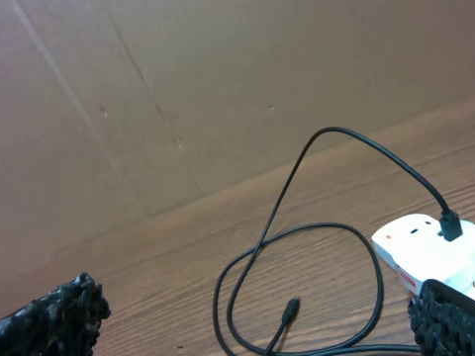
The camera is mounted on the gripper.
- The plug at [451, 227] sideways from the fingers: how far? In inches, please. Roughly is fine.
= 6 to the right
- What's the forward offset of the plug at [451, 227] from the fingertips along the tool axis? In inches, please. Roughly is fine.
= 5
